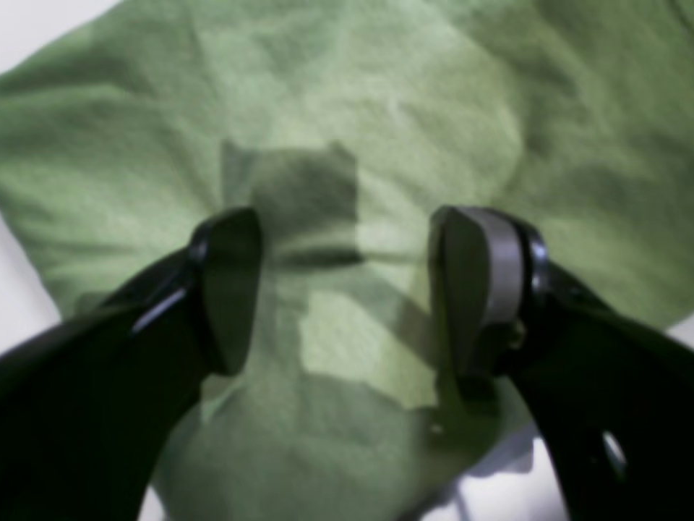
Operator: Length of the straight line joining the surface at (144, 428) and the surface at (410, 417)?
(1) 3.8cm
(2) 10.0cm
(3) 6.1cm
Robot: (3)
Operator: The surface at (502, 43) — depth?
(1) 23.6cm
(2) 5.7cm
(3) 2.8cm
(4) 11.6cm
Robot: (4)
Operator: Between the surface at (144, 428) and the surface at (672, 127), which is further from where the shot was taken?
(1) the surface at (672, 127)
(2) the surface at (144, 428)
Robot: (1)
